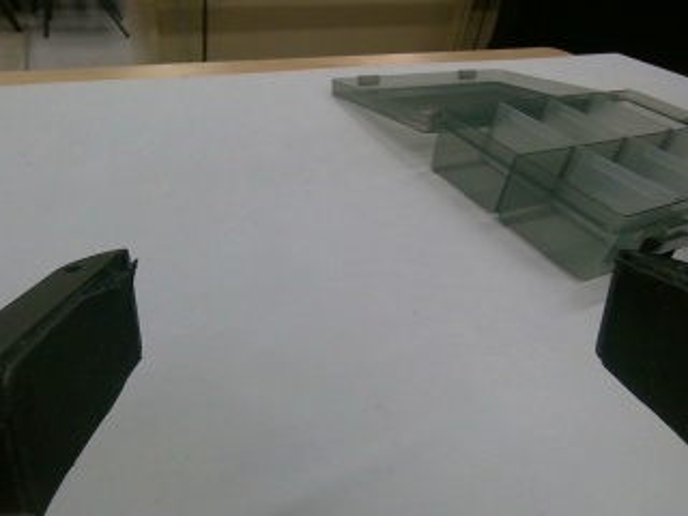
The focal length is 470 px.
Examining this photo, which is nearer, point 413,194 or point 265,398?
point 265,398

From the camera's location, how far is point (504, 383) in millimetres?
185

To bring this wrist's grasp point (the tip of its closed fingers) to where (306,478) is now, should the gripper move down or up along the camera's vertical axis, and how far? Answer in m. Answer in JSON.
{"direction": "down", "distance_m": 0.067}

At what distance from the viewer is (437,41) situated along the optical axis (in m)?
1.926

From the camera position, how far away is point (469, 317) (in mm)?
212

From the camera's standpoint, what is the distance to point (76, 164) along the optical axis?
0.269 metres

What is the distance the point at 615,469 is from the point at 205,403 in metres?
0.143

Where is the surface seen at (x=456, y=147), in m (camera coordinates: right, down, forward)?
(0.069, -0.068, 0.291)

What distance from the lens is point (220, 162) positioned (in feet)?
0.958

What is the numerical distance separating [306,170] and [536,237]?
0.462 feet

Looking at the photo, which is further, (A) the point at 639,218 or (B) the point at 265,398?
(A) the point at 639,218

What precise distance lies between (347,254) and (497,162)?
102mm

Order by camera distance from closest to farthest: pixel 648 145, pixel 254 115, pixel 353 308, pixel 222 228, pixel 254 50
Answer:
pixel 353 308
pixel 222 228
pixel 648 145
pixel 254 115
pixel 254 50

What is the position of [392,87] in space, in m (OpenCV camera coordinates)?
(0.043, -0.153, 0.419)

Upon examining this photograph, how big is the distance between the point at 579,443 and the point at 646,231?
11.3cm

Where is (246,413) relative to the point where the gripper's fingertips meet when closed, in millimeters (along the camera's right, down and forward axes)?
(-38, 52, 48)

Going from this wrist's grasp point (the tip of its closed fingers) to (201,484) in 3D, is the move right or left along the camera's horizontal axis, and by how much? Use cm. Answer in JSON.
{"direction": "left", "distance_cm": 4.7}

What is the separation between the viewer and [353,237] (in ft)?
0.813

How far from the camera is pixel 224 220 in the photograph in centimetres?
24.6

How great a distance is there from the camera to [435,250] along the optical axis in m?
0.248

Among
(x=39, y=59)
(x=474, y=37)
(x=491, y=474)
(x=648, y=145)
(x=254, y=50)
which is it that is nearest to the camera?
(x=491, y=474)

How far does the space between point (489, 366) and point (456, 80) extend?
352 millimetres

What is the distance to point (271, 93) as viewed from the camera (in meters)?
0.391

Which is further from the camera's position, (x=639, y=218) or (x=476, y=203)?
(x=476, y=203)

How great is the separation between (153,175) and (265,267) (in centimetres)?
10.5

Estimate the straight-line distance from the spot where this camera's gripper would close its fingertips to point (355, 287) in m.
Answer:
0.107

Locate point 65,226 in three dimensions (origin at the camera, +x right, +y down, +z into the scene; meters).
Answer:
(-0.139, -0.016, 0.224)
